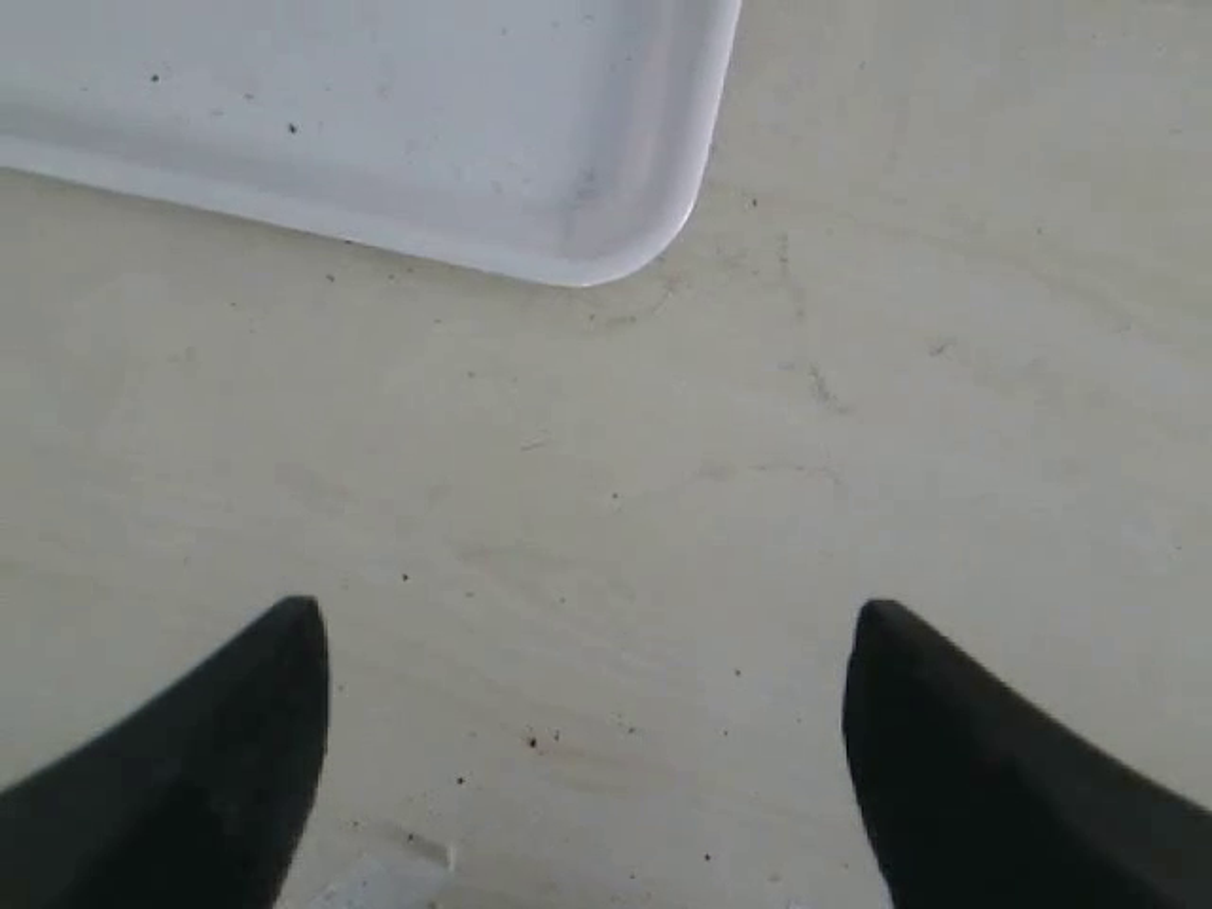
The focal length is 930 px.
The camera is 9.5 in above the work surface.
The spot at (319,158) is 0.0 in above the work surface.
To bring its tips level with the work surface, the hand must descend 4.9 in.
